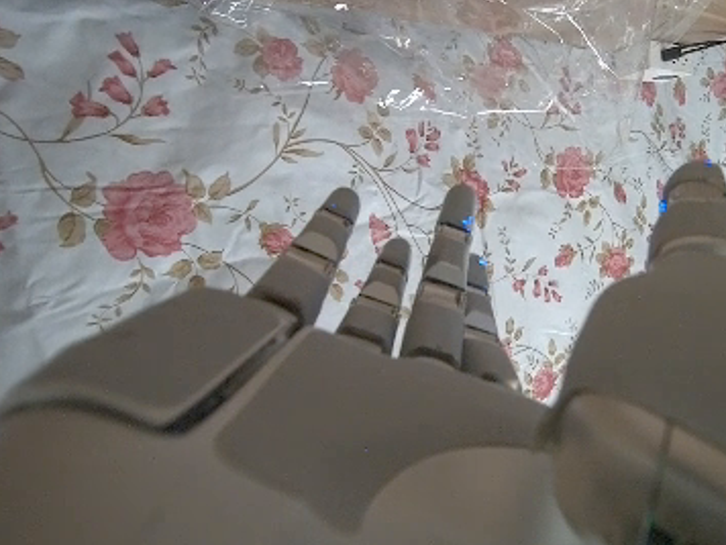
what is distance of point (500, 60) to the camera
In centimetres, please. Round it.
65cm
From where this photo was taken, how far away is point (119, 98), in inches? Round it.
20in
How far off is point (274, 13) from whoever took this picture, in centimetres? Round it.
53cm
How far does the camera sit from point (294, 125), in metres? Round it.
0.56m
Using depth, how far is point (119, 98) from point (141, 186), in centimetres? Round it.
8cm
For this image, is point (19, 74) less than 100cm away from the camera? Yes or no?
yes
